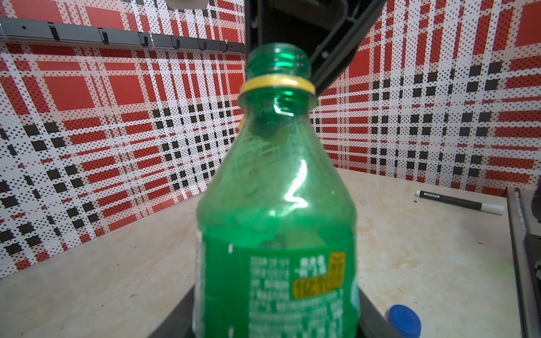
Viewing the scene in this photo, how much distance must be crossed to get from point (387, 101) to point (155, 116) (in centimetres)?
73.0

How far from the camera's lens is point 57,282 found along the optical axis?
1.217 ft

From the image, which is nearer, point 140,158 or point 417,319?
point 417,319

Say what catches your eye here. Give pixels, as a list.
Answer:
- yellow ring [278, 83]

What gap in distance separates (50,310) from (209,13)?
78.6 cm

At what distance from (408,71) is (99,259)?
0.898m

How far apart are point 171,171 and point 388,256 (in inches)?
25.76

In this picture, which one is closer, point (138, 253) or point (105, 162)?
point (138, 253)

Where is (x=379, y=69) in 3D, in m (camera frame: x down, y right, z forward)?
(-0.282, 0.330, 0.591)

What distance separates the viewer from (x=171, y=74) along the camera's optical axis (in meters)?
0.596

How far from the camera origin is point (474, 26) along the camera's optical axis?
0.436m

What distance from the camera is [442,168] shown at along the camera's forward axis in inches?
21.69

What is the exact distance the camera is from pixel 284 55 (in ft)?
0.222

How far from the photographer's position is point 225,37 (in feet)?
2.245

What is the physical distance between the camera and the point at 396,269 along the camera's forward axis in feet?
1.001

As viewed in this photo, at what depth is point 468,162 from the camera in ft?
1.671

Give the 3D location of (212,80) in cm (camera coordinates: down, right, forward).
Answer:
(-29.1, -22.2, 68.8)

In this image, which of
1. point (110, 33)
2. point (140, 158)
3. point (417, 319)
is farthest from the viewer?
point (140, 158)
